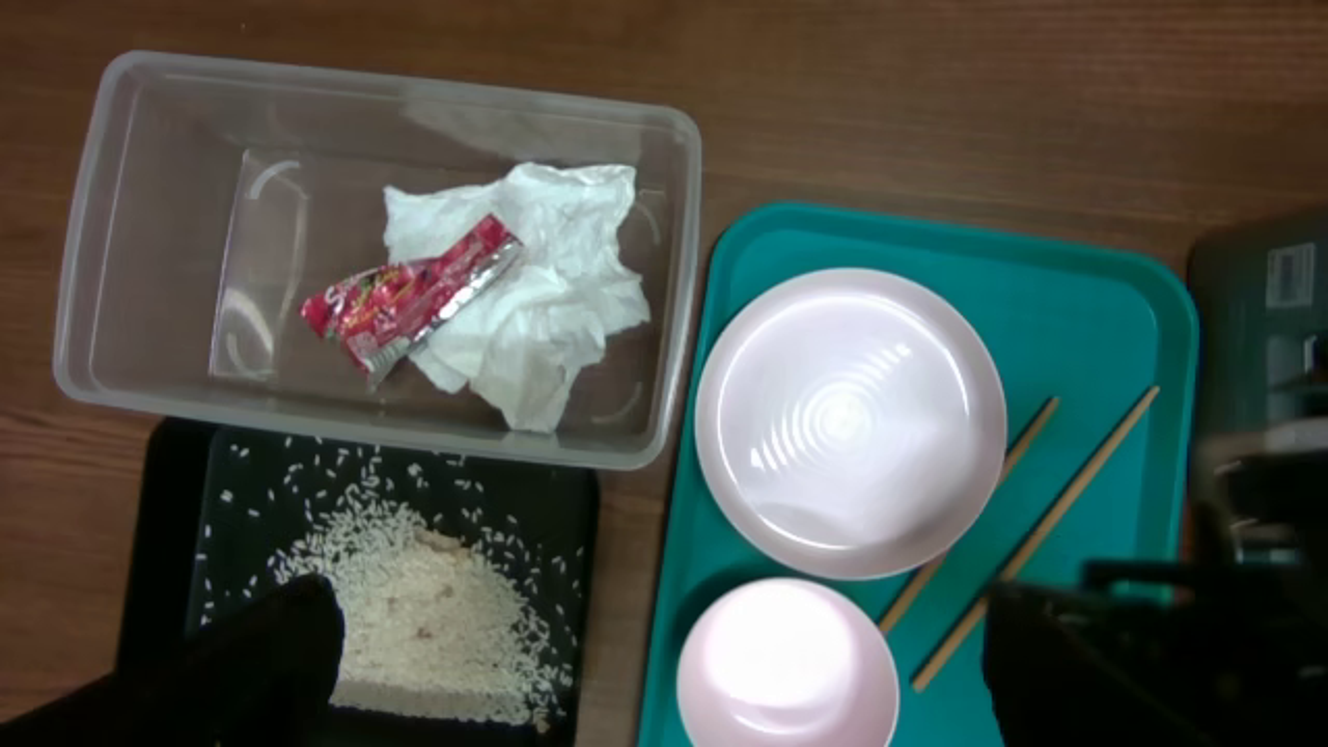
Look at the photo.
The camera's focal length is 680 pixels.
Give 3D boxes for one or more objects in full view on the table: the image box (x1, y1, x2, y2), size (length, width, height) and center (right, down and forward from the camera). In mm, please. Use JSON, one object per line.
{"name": "clear plastic container", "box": [54, 52, 701, 469], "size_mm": [320, 190, 98], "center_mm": [-145, -57, 391]}

